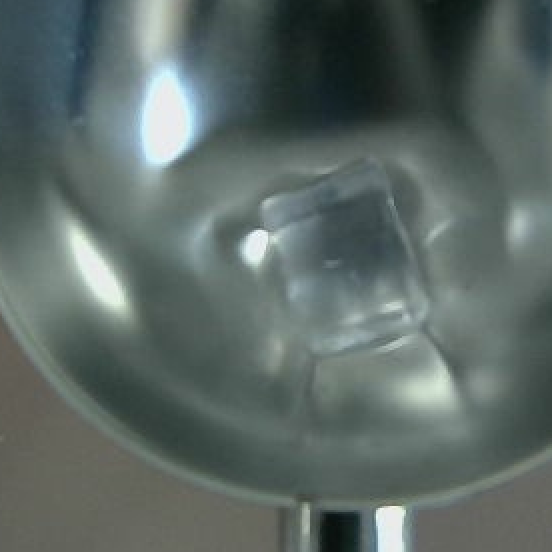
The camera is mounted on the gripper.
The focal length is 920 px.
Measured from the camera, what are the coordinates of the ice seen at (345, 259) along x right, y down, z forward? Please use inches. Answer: [0.5, 0.1, 5.3]
